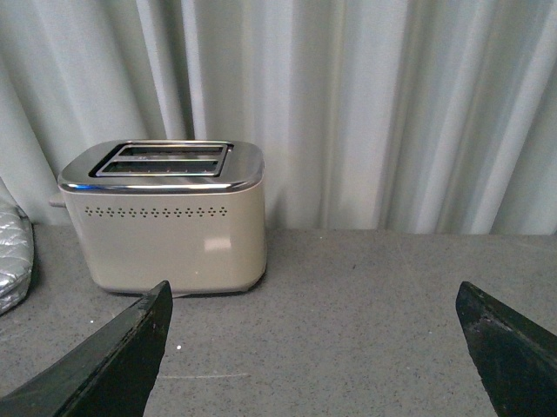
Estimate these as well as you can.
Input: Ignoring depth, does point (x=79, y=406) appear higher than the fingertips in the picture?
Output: No
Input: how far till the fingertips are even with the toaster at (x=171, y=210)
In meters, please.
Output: 0.276m
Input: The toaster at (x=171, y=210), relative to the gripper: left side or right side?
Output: Left
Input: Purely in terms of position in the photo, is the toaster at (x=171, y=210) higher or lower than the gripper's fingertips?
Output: Higher
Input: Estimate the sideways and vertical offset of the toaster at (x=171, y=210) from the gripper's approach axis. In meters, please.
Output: Left by 0.135m, then down by 0.131m
